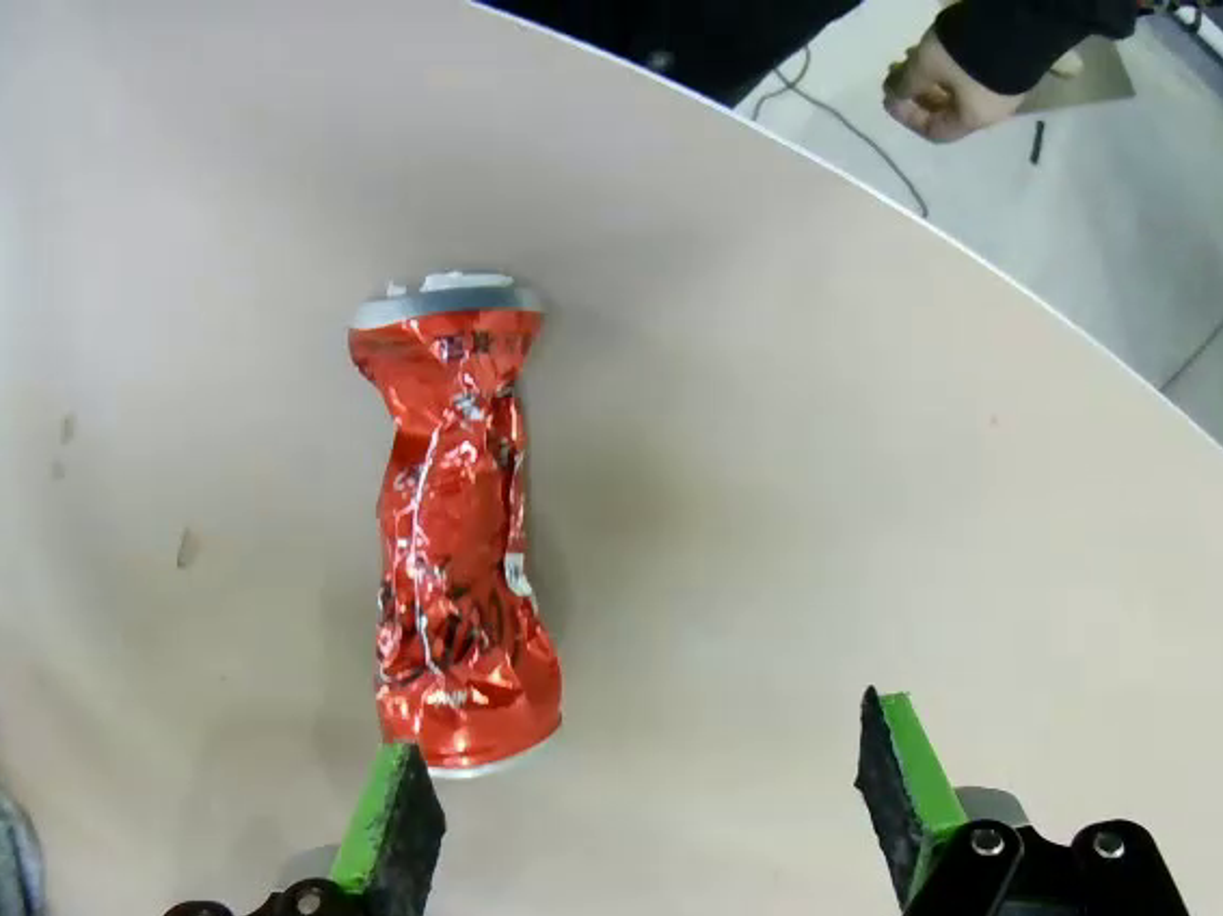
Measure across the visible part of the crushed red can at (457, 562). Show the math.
True span ~ 12.2 cm
Edge pixels: (443, 275), (469, 774)
Span in pixels = sqrt((469 - 443)**2 + (774 - 275)**2) = 500 px
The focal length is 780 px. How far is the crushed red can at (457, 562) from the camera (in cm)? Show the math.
Depth = focal length * true span / span in pixels = 780 * 12.2 / 500 = 19.0 cm
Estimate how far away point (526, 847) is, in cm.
25.0
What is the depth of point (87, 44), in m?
0.181
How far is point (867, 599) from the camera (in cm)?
24.6
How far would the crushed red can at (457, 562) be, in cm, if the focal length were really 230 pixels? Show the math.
Depth = focal length * true span / span in pixels = 230 * 12.2 / 500 = 5.6 cm
